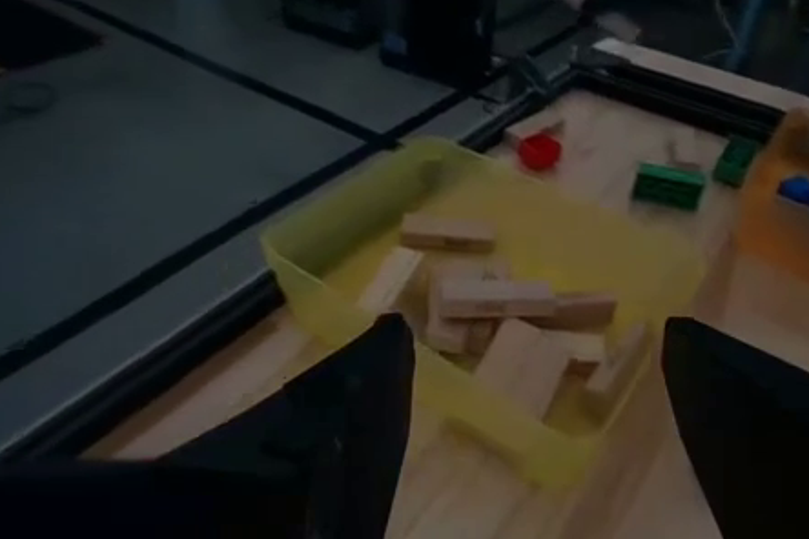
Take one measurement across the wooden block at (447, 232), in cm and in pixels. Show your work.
Real span ~ 7.6 cm
Edges: (401, 230), (494, 235)
Span in the image = sqrt((494 - 401)**2 + (235 - 230)**2) = 93 px
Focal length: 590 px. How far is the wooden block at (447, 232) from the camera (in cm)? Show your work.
Depth = focal length * real span / span in the image = 590 * 7.6 / 93 = 48.2 cm
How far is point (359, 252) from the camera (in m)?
0.47
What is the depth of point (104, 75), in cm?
252.2
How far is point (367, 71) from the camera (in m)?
2.72
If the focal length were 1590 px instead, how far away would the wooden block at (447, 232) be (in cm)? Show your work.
Depth = focal length * real span / span in the image = 1590 * 7.6 / 93 = 129.9 cm
